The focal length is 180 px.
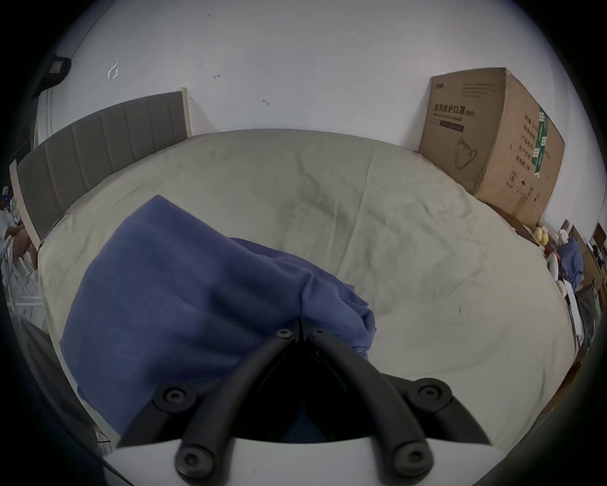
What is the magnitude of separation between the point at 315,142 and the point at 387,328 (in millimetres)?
620

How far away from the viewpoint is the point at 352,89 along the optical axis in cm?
70.1

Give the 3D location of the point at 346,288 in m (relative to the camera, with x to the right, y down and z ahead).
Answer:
(0.032, 0.034, 0.132)

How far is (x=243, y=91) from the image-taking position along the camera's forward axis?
0.772 m

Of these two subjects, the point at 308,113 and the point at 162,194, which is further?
the point at 308,113

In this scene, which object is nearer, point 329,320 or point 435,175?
point 329,320

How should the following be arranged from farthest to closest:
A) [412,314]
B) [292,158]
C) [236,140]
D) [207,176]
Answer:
[236,140], [292,158], [207,176], [412,314]

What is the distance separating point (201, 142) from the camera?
2.147ft

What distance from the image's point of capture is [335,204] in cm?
24.5

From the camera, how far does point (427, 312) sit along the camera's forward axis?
129mm

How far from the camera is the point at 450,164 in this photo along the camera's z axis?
53.2cm

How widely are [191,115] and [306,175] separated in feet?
3.983

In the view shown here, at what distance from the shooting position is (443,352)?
10.1 cm

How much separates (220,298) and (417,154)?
1004 millimetres

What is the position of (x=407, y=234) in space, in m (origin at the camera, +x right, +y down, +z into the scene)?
(0.135, -0.012, 0.208)

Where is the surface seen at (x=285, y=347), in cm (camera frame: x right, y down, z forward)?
(-0.8, 4.8, 7.5)

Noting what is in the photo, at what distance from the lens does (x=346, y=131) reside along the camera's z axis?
0.871 meters

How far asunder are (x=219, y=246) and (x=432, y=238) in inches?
9.96

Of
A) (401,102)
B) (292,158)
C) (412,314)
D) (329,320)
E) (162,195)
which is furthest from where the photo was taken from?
(401,102)

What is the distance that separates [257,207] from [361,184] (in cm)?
19.1

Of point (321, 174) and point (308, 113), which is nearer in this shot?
point (321, 174)

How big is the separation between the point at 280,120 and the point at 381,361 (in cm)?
113.0

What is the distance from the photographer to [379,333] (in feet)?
0.390
